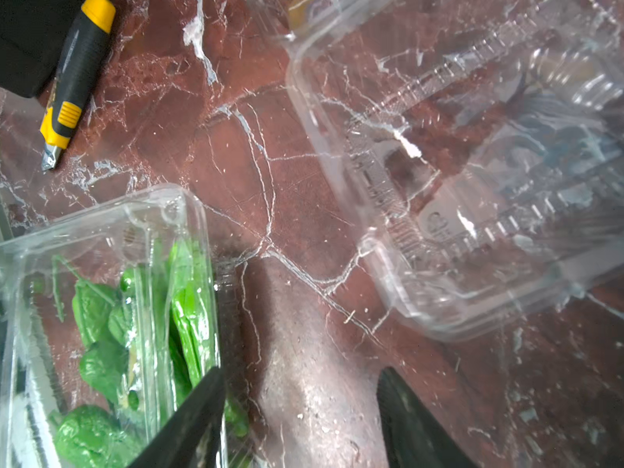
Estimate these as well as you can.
- For this image, determine the depth of pixel (301,392). Answer in metres. No need to be exact.
- around 0.16 metres
- depth of pixel (515,357)
Answer in metres. No need to be exact.
- around 0.13 metres
- Which of pixel (166,315) or pixel (108,69) is the shorter distance from the camera?
- pixel (166,315)
- Would you say pixel (260,270) sits under 0.09 metres away from the camera? Reply YES or NO.
- NO
